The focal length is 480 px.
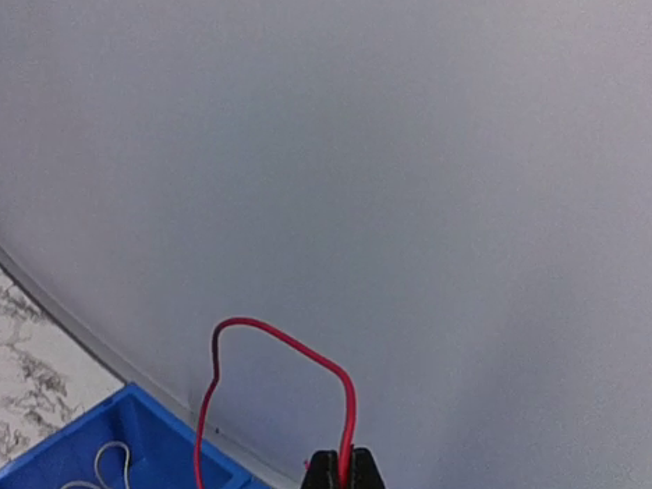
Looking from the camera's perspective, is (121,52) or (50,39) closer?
(121,52)

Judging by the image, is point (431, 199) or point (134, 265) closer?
point (431, 199)

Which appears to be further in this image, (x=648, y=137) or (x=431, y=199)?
(x=431, y=199)

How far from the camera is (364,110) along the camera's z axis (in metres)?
0.288

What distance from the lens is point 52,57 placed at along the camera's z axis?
0.447 meters

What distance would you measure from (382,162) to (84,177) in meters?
0.359

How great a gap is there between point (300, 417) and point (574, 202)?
312 millimetres

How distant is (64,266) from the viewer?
594mm

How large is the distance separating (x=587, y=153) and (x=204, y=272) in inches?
12.84

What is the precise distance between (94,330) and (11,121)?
313 mm

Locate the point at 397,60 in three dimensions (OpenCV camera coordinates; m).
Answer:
(0.041, -0.107, 0.264)

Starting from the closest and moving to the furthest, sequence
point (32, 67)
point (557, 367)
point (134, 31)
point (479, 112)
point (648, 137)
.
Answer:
point (648, 137) < point (479, 112) < point (557, 367) < point (134, 31) < point (32, 67)

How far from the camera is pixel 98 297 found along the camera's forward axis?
0.565m

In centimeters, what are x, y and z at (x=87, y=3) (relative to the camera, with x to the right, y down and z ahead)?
(-23.4, -23.1, 38.8)

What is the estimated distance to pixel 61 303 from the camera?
64.8 centimetres

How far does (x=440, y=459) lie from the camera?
14.30 inches

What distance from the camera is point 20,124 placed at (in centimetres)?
53.9

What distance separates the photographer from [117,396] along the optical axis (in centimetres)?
40.5

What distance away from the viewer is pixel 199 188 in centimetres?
38.8

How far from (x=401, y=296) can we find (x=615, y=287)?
0.462 feet

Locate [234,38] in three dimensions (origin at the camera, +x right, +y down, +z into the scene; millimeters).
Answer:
(-66, -146, 316)

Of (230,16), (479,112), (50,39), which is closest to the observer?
(479,112)

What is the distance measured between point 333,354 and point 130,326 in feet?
0.961
